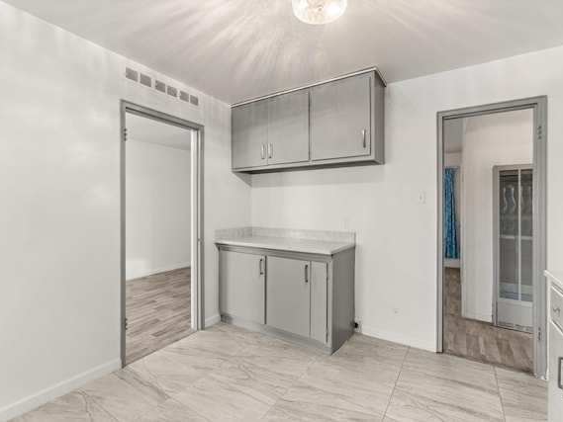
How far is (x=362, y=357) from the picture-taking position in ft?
8.23

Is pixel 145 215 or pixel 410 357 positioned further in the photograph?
pixel 145 215

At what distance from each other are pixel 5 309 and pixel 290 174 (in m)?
2.62

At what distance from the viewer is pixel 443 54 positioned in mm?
2298

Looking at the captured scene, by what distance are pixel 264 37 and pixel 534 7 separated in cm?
162

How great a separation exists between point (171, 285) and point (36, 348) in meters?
2.96

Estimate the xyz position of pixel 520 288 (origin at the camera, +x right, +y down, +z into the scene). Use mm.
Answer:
(2569, 830, 3192)

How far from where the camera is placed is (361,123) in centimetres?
257

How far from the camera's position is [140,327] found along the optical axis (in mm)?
3069

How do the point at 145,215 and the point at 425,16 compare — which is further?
the point at 145,215

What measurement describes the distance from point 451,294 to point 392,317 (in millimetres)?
2149

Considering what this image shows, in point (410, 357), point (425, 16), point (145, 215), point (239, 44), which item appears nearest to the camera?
point (425, 16)

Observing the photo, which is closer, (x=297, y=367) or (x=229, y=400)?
(x=229, y=400)

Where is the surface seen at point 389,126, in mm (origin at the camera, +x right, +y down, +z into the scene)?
(1025, -810, 2807)

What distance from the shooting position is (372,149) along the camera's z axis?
8.27ft

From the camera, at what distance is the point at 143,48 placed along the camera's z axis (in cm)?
219

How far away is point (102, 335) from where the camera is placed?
7.25 ft

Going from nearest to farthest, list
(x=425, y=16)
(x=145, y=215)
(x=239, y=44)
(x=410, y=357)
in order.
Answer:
(x=425, y=16), (x=239, y=44), (x=410, y=357), (x=145, y=215)

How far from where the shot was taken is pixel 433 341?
2.61 metres

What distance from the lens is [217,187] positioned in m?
3.24

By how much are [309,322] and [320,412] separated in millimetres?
842

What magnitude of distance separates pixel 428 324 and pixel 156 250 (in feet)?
15.5

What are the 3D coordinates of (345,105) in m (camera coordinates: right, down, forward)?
(0.58, -0.95, 2.64)
